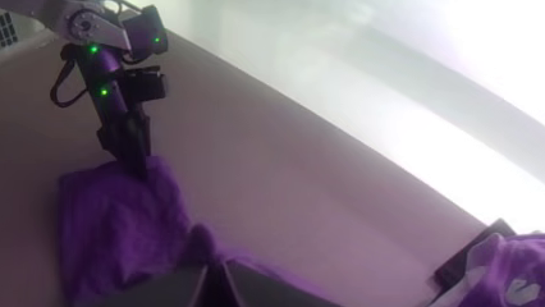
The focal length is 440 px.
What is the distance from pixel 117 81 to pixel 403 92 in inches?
19.10

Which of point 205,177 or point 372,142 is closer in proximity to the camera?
point 205,177

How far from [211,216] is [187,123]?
0.196 metres

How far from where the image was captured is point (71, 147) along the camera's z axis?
0.648 m

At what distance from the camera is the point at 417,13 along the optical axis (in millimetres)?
665

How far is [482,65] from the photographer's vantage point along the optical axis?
24.77 inches

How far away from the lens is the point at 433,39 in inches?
26.30

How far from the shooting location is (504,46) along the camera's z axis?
589 mm

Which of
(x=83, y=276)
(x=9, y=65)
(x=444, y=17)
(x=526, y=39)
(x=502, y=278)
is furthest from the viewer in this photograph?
(x=9, y=65)

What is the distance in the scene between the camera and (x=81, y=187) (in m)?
0.571

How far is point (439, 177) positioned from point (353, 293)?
0.274 meters

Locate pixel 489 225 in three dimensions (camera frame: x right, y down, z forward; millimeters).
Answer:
(337, 109, 613)

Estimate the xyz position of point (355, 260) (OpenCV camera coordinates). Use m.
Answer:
(0.109, 0.137, 0.554)

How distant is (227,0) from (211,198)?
0.527 m

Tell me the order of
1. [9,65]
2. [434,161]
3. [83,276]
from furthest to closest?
1. [9,65]
2. [434,161]
3. [83,276]

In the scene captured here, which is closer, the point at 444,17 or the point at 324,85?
the point at 444,17

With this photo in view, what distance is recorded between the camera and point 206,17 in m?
1.008

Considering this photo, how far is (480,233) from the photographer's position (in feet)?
1.962

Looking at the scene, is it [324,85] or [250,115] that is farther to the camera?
[324,85]

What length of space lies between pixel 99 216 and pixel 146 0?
79.4 centimetres

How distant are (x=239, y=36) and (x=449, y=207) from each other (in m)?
0.592

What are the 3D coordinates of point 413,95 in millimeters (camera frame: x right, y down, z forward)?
(251, -102, 744)

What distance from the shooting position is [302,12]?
821mm
